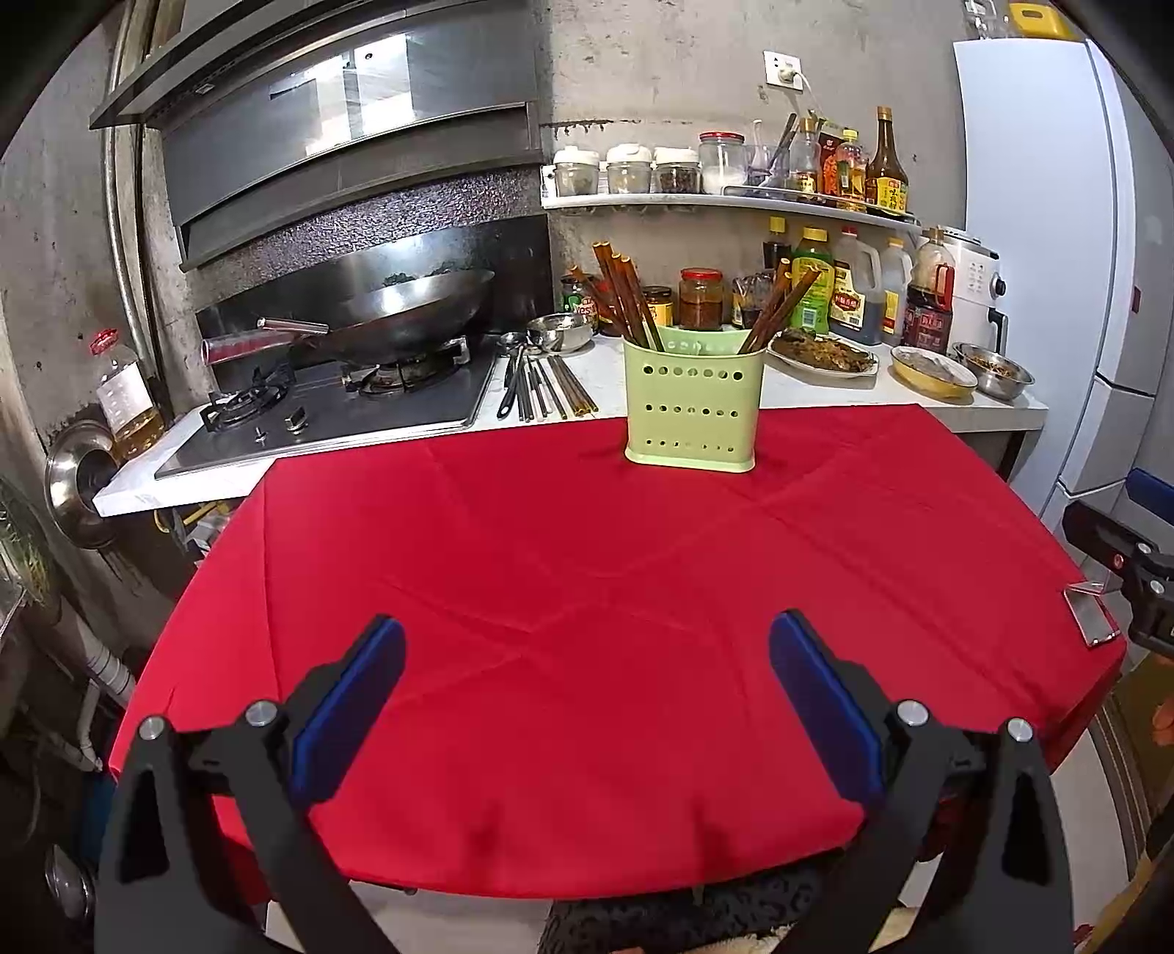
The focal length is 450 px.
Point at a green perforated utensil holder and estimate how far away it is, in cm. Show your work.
Location: (695, 392)
Edge pixels: (626, 396), (758, 402)
Apparent size = √((758 − 626)² + (402 − 396)²) = 132 px
Real size ≈ 13.3 cm
Depth = focal length × real size ÷ apparent size = 450 × 13.3 ÷ 132 = 45.3 cm
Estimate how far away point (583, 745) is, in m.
0.247
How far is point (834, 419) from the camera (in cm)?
54.1
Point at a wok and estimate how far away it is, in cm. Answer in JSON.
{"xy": [397, 323], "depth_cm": 57.2}
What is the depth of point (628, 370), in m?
0.432
